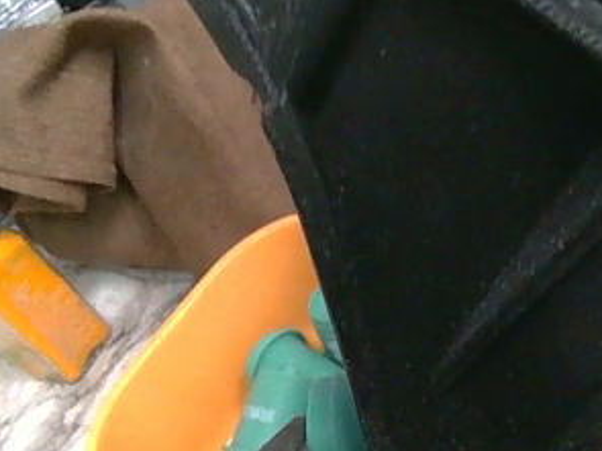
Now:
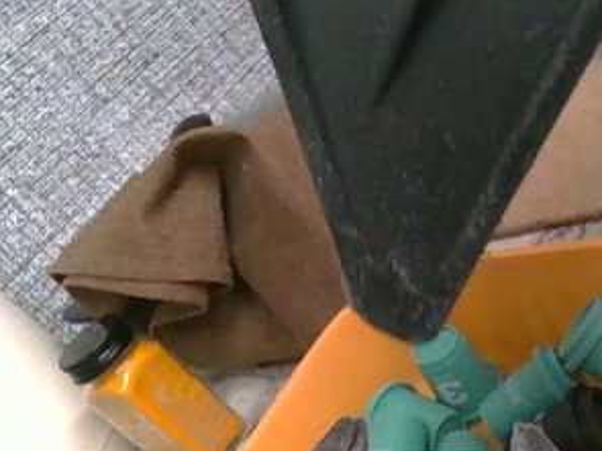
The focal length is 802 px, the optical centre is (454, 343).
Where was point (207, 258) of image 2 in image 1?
[90, 155]
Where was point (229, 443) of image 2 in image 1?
[92, 350]
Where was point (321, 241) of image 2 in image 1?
[222, 162]
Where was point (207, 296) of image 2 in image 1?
[85, 197]
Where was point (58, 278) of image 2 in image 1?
out of view
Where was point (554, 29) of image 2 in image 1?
moved
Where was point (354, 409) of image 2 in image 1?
[237, 349]
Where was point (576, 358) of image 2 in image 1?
hidden
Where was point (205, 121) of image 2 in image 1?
out of view
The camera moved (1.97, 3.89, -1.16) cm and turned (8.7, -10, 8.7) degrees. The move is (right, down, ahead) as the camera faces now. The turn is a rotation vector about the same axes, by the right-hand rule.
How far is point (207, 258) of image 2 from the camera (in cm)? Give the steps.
Match in image 1: (90, 155)
Lens distortion: small
With the camera's turn undone = (90, 155) rotated by (-8.7, 10, -8.7) degrees = (240, 329)
Disparity in y = 329 - 258 = 71 px
Pixels from centre = 329 - 343 = -14 px
Depth = (focal length × move down - pixels from centre × move ahead) / disparity = (802 × 3.89 - (-14) × (-1.16)) / 71 = (3119.78 - 16.24) / 71 = 3103.54 / 71 = 43.7 cm
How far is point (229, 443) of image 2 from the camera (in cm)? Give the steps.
Match in image 1: (92, 350)
Lens distortion: small
With the camera's turn undone = (92, 350) rotated by (-8.7, 10, -8.7) degrees = (259, 511)
Disparity in y = 511 - 443 = 68 px
Pixels from centre = 511 - 343 = 168 px
Depth = (focal length × move down - pixels from centre × move ahead) / disparity = (802 × 3.89 - 168 × (-1.16)) / 68 = (3119.78 - (-194.88)) / 68 = 3314.66 / 68 = 48.7 cm
